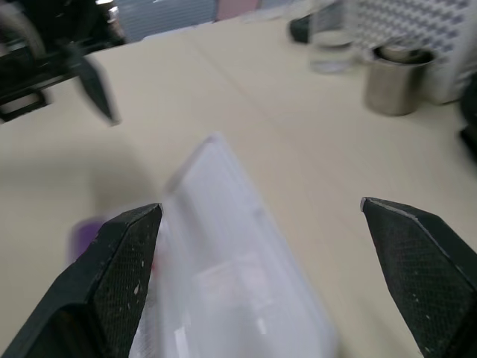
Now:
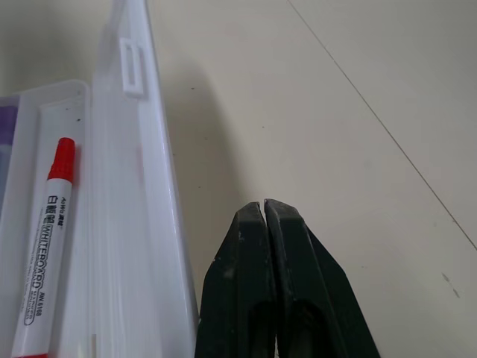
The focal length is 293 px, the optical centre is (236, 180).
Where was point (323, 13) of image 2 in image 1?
[315, 142]
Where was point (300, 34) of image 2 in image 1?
[302, 158]
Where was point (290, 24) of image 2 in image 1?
[294, 151]
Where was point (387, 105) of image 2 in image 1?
hidden
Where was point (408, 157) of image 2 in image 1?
hidden
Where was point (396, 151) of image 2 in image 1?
hidden
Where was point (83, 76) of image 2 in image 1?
[151, 197]
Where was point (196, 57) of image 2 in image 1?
hidden
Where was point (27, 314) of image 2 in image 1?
out of view
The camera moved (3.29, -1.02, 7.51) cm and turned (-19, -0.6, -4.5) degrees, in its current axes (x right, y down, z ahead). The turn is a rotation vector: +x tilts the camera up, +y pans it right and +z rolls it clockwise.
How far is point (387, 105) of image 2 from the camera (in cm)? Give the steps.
In image 1: hidden, so can't triangulate
Depth ≈ 18.6 cm
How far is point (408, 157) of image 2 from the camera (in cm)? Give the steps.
In image 1: hidden, so can't triangulate
Depth ≈ 16.9 cm
